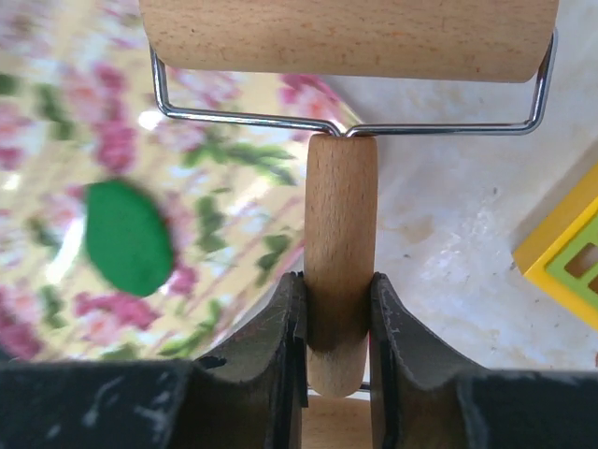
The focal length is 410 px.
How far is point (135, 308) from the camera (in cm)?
27.8
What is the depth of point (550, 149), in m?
0.208
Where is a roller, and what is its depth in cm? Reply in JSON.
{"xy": [435, 39], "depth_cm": 10.0}
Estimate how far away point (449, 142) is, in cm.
21.5
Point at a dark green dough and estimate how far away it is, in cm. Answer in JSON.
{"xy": [128, 236], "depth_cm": 25.1}
